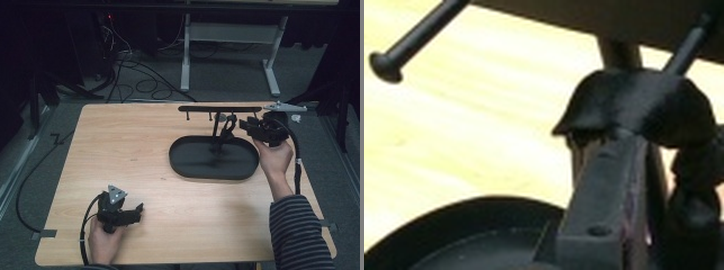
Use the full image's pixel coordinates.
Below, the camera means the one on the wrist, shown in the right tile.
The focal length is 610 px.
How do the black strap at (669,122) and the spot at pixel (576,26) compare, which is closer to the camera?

The black strap at (669,122), by the look of it.

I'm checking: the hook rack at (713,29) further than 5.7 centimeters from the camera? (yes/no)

Yes.

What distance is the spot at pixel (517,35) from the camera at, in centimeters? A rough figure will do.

The spot at pixel (517,35) sits about 50 centimeters away.

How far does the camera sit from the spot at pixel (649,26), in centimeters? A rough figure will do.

The camera is 15 centimeters from the spot at pixel (649,26).

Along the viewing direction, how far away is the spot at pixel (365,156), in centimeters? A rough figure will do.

Approximately 44 centimeters.

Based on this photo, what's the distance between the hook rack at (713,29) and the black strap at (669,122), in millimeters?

Close to 30 millimeters.

